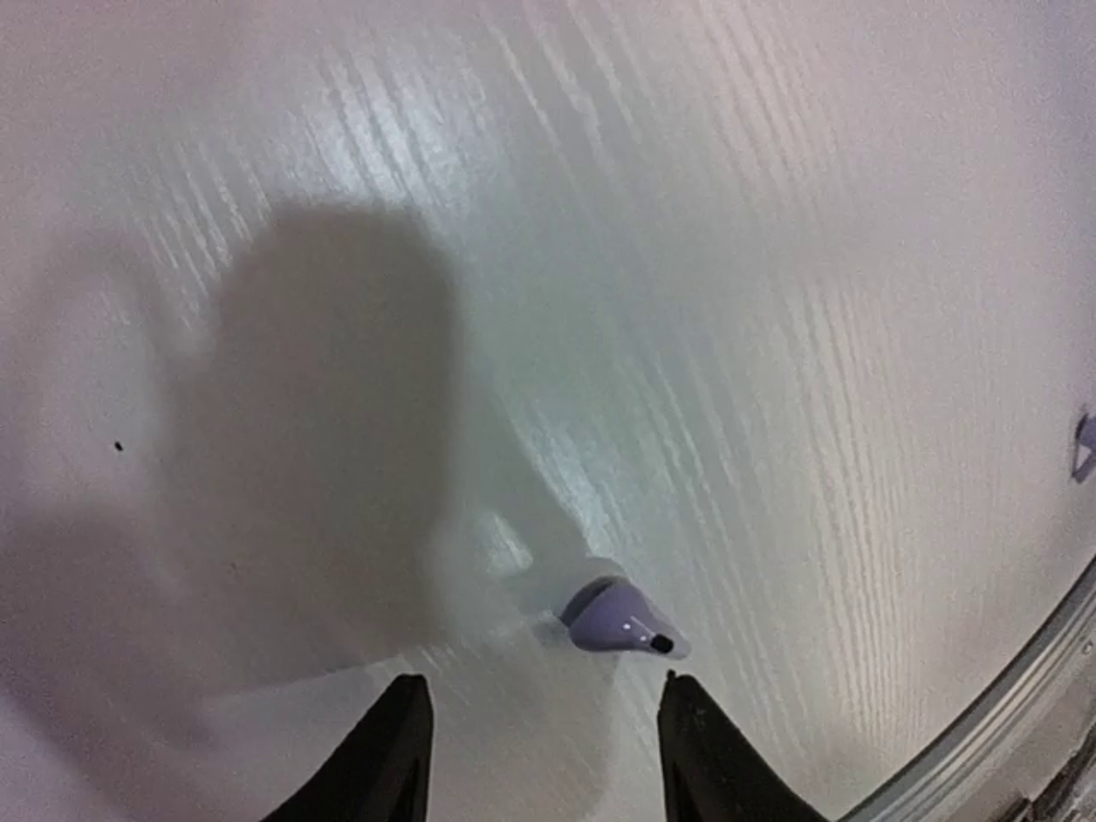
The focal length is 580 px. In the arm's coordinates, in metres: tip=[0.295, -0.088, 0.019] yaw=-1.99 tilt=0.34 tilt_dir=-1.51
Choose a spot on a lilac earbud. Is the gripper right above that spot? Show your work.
Lilac earbud: pixel (610, 615)
Going straight down, the gripper lands at: (515, 639)
Gap right in the picture ≈ 0.016 m
Gap up in the picture ≈ 0.007 m
Picture right, in the arm's axes = (cos(yaw), sin(yaw)) = (cos(-1.99), sin(-1.99)) = (-0.407, -0.913)
Picture up, in the arm's axes = (-sin(yaw), cos(yaw)) = (0.913, -0.407)
Move = gap right × picture right + gap up × picture up = 0.016 × (-0.407, -0.913) + 0.007 × (0.913, -0.407) = (0.000, -0.017) m
Target = tip + move = (0.295, -0.088) + (0.000, -0.017) = (0.295, -0.105) m
Length of the move = √(0.000² + (-0.017)²) = 0.017 m
Lined up (within 0.02 m)? 0.017 < 0.02, so yes
